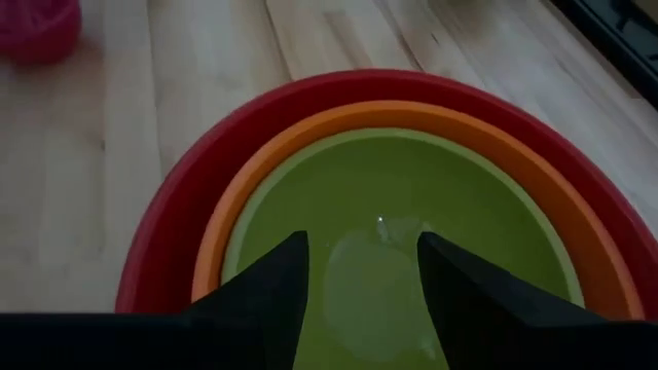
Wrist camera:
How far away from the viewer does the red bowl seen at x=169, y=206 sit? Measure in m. about 0.169 metres
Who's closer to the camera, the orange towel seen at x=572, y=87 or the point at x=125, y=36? no orange towel in view
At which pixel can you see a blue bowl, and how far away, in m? no blue bowl visible
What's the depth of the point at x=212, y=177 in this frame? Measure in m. about 0.188 metres
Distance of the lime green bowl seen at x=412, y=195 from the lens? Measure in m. about 0.234 metres
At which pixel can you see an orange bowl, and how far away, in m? x=235, y=200, 0.182 metres
